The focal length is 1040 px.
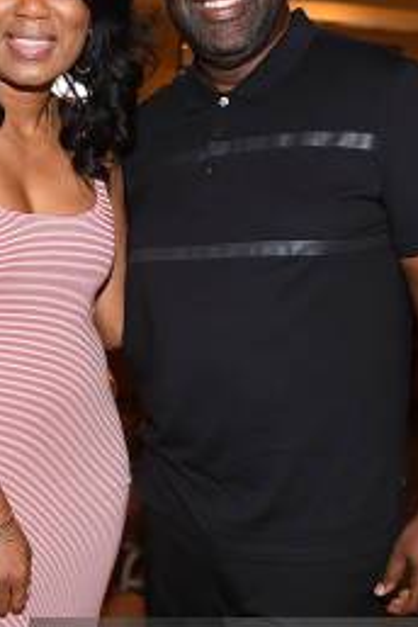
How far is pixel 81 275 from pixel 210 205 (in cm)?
23

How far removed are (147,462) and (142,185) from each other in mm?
474

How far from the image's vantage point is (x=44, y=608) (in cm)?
168

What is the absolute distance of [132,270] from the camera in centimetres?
173

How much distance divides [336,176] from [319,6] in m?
12.3

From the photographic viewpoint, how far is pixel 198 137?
5.61 feet

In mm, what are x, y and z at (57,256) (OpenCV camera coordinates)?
(-235, -87, 1623)

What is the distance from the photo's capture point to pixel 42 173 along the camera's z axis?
1690 mm

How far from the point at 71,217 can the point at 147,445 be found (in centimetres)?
42

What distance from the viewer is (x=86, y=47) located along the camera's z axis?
70.6 inches

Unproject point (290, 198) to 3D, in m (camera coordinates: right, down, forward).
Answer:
(0.12, -0.17, 1.60)

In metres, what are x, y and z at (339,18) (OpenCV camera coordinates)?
(1.57, -3.56, 13.43)

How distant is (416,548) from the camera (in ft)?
5.39

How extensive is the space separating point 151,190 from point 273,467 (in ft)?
1.61

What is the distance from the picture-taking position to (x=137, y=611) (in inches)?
90.9

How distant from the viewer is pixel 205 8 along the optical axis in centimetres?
166

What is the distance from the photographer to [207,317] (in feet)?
5.35

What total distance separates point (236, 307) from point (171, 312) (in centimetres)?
11
